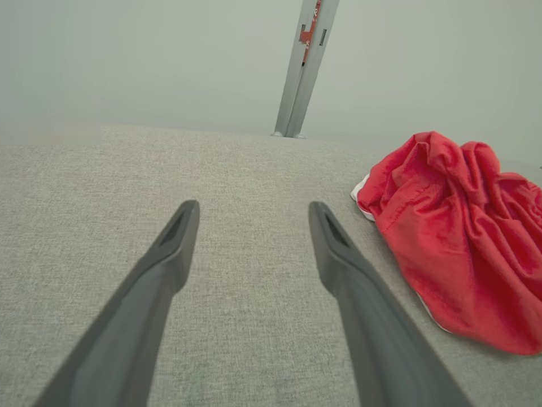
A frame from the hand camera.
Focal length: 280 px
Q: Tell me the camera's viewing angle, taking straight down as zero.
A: about 50°
